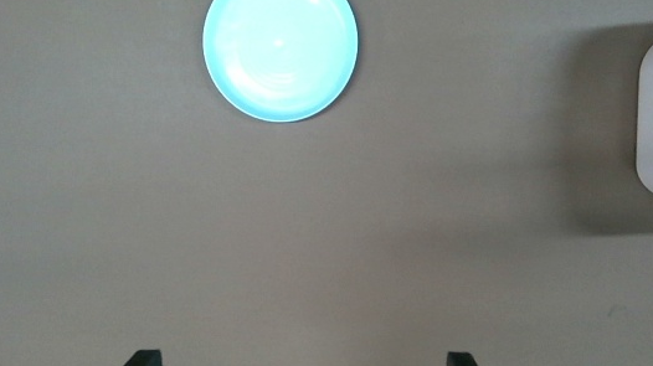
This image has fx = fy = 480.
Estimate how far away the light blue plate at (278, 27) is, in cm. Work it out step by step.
Real span ≈ 18.4 cm
Opposite edges: (202, 41), (356, 41)
Apparent span = 356 − 202 = 154 px
Distance from the camera = focal length × real span ÷ apparent span = 480 × 18.4 ÷ 154 = 57.4 cm
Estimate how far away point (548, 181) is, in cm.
60.3
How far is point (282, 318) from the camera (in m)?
0.65
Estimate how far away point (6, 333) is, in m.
0.66
